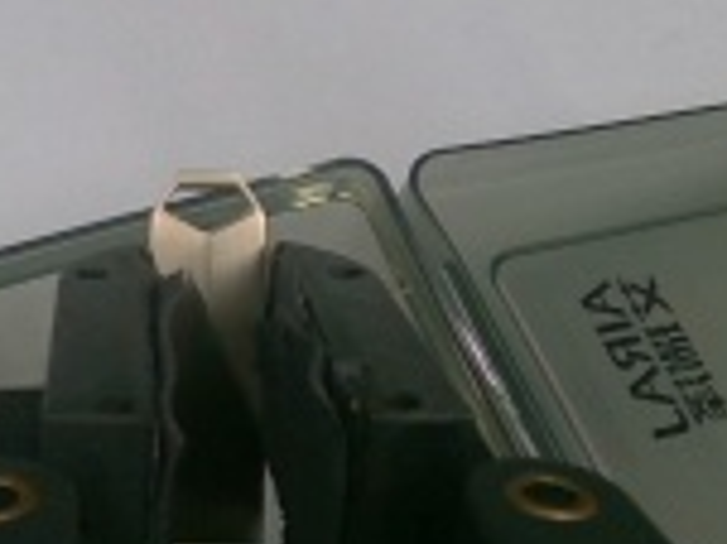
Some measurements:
So how far away from us is pixel x=556, y=79 in this picture? Answer in cm. 22.1 cm
So how far away from us is pixel x=411, y=223 in this picture? Answer in cm. 15.8 cm
So how far away from us is pixel x=560, y=40 in this picture? Answer in cm. 22.7 cm
So how far away from us is pixel x=334, y=228 in this picture? Answer in cm. 15.0 cm
So how far away from us is pixel x=527, y=16 in this picture? Answer in cm. 22.8 cm
So how far away from us is pixel x=358, y=89 in this picture? Answer in cm. 21.0 cm
